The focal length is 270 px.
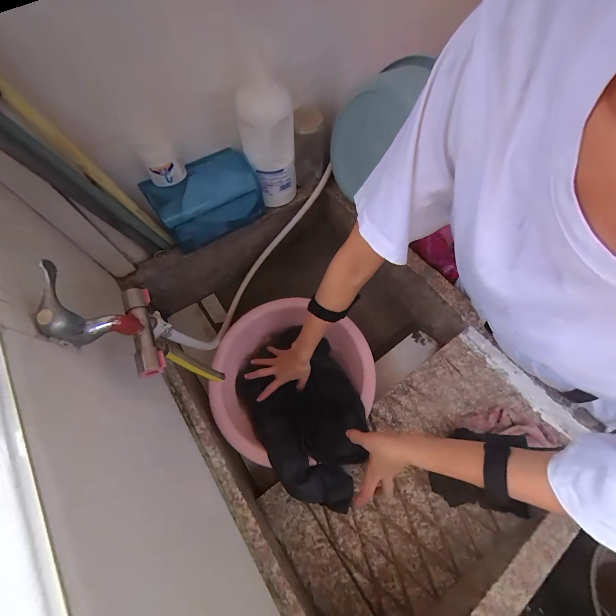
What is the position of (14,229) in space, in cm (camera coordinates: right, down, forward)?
(-42.5, -11.4, 38.8)

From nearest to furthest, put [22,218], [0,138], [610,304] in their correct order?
[610,304], [0,138], [22,218]

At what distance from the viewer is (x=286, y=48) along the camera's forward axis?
479 mm

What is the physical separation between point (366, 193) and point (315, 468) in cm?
47.4

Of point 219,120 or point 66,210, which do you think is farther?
point 219,120

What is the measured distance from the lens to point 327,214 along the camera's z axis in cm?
76.0

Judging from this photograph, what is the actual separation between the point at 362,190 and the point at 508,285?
0.674 ft

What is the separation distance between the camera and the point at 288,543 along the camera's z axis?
1.586 feet

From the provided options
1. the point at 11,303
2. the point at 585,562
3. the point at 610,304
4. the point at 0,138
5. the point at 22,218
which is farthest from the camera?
the point at 585,562

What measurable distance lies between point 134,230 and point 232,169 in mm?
228

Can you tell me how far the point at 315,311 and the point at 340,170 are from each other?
0.381 metres

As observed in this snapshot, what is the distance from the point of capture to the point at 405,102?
1.864ft

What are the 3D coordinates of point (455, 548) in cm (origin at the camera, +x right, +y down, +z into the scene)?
(24.8, 40.3, 44.8)

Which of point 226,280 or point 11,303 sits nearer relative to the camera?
point 11,303

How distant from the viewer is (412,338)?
70.0 centimetres

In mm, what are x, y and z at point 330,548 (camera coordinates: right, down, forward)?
(40, 428, 475)

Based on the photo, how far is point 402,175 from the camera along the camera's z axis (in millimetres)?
279

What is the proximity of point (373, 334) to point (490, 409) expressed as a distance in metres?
0.289

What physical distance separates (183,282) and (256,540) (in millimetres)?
550

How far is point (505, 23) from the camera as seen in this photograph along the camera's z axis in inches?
6.95

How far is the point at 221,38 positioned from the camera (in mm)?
315

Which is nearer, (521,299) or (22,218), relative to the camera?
(521,299)

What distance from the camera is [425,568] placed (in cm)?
44.6
